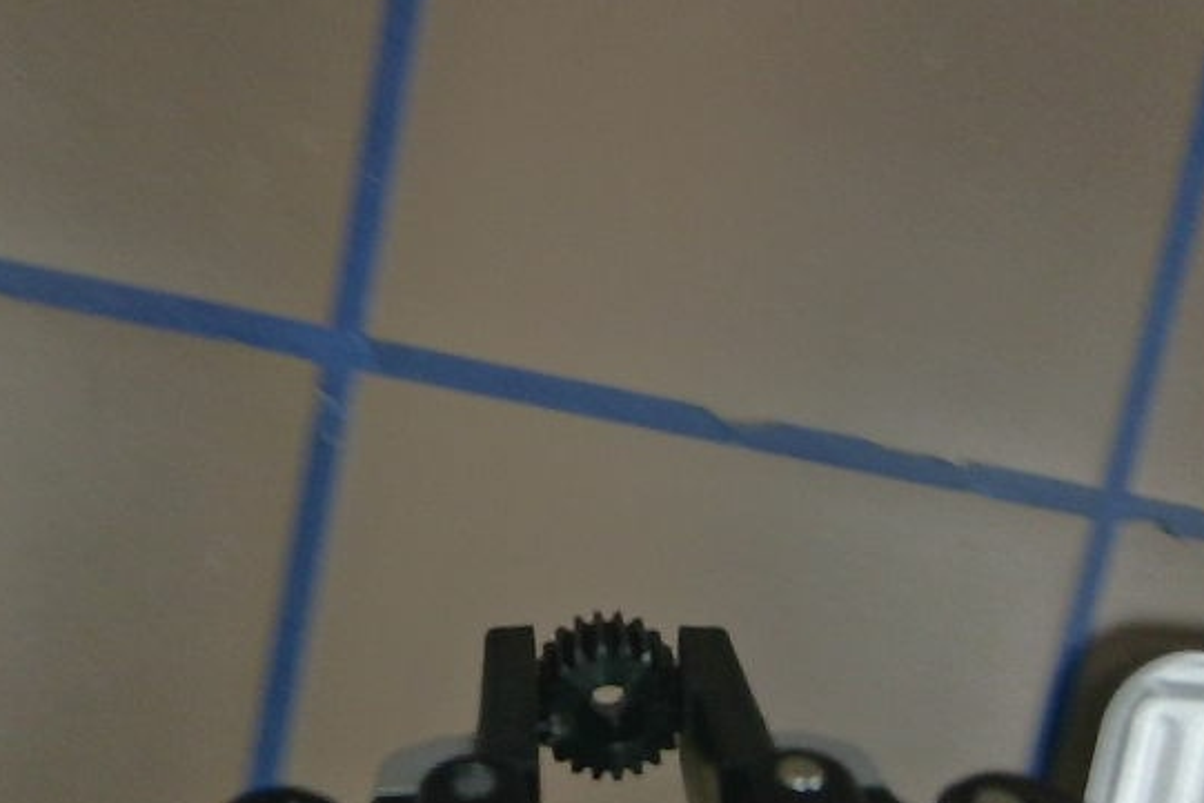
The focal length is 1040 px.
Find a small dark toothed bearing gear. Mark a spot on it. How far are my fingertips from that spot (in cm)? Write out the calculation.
Where the fingertips would meet: at (605, 692), depth ≈ 16.0 cm
Small dark toothed bearing gear: at (606, 670), depth ≈ 14.8 cm
Ahead = object depth − fingertip depth = 14.8 − 16.0 = -1.2 cm
Right of the fingertips ≈ -0.1 cm
Down from the fingertips ≈ -0.7 cm
Distance = √(ahead² + right² + down²) = √((-1.2)² + (-0.1)² + (-0.7)²) = 1.4 cm
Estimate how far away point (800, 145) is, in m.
0.287
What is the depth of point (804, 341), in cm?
29.4
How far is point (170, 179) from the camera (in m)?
0.270
